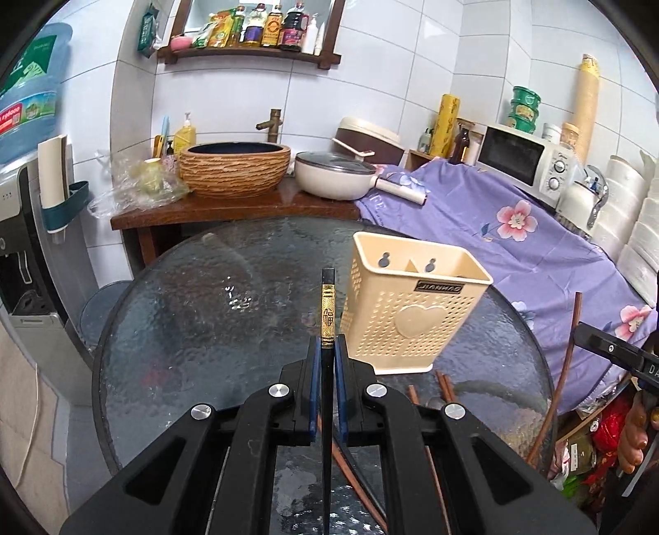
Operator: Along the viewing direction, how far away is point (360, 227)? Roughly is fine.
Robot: Approx. 67 cm
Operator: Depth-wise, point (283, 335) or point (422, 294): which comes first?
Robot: Point (422, 294)
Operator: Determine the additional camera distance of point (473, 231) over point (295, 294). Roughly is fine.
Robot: Approx. 36 cm
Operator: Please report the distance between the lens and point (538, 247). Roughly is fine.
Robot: Approx. 61 cm
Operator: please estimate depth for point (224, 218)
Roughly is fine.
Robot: Approx. 65 cm
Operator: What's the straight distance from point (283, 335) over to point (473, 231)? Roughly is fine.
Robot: Approx. 74 cm
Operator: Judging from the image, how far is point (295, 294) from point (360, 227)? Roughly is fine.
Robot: Approx. 34 cm
